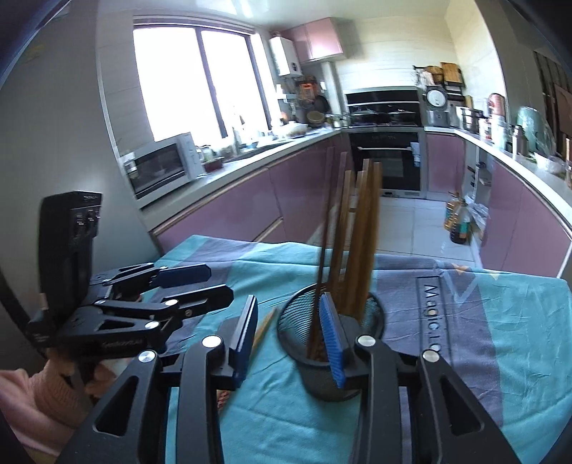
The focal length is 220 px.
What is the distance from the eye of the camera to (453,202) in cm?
134.5

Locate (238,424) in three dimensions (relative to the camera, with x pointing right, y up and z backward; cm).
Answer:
(-5.2, -18.5, -17.1)

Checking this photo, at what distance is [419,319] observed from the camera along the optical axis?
22.9 centimetres

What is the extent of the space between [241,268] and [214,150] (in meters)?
1.325

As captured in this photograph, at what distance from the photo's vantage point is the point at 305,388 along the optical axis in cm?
19.5

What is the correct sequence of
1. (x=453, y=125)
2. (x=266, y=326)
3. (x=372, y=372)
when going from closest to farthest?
(x=372, y=372) → (x=266, y=326) → (x=453, y=125)

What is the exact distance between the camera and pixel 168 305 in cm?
11.6

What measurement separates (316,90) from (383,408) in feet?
9.623

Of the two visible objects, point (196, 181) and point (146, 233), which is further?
point (196, 181)

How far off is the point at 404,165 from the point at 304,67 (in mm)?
1699

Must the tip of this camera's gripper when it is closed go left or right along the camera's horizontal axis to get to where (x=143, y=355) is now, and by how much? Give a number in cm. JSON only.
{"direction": "left", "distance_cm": 5.5}

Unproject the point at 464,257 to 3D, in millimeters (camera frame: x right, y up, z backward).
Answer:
(1250, -70, -1182)

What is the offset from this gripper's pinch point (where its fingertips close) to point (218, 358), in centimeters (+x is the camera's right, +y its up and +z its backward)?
(-2.6, -0.4, 5.9)

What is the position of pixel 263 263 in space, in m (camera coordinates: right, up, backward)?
(-0.043, -0.028, -0.384)

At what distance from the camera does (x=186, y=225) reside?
739 millimetres

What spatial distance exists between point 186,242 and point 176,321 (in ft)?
1.655

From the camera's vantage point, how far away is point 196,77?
1.233m

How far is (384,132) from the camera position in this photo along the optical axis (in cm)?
179.7

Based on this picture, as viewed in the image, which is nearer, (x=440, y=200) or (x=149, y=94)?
(x=149, y=94)

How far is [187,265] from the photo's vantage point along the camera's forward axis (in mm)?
449

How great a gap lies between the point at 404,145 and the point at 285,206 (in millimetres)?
1458

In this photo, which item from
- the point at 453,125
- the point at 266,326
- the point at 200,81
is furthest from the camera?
the point at 453,125

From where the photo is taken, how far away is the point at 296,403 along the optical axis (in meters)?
0.185

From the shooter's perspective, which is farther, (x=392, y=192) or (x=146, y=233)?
(x=392, y=192)

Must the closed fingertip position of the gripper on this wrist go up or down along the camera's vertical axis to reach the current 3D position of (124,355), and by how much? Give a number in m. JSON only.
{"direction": "down", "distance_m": 0.027}

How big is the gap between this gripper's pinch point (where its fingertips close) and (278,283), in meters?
0.218

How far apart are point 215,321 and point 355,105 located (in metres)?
2.604
